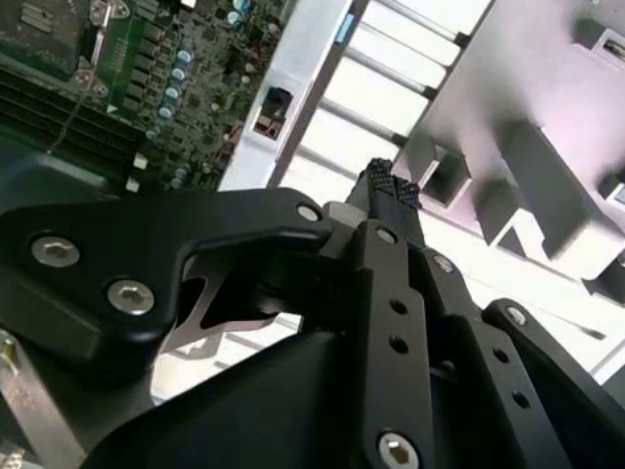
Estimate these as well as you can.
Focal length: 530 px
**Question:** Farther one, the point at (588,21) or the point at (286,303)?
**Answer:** the point at (588,21)

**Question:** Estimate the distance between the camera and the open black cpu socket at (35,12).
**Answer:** roughly 13.0 in

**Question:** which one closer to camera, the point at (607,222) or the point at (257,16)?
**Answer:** the point at (607,222)

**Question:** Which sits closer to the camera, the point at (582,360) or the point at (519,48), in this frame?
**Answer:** the point at (519,48)

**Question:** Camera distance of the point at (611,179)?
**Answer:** roughly 14.4 in

